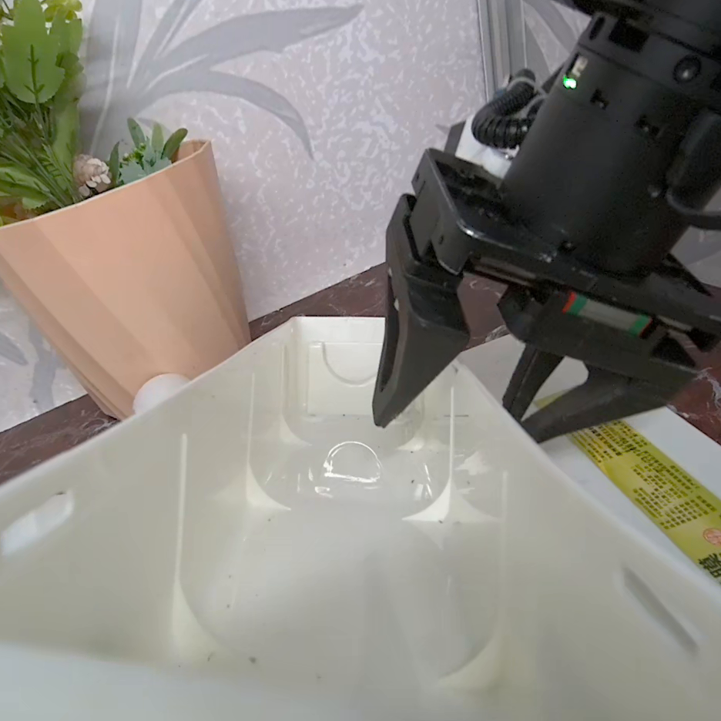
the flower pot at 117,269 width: 16.2 centimeters.
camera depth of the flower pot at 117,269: 37.1 centimeters.
